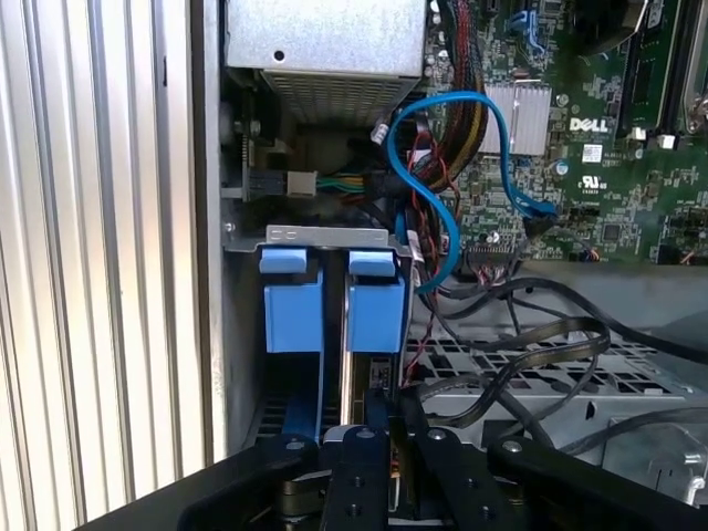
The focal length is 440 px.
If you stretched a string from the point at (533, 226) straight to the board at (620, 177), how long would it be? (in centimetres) About 7.0 cm, straight-line.
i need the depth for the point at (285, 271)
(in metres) It's 0.158 m away.
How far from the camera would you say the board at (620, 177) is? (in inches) The camera is 11.8 in from the board at (620, 177).
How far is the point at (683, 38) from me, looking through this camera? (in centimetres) Close to 26.6 cm.
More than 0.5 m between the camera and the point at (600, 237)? nope
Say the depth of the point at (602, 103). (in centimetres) About 28.9 cm from the camera.
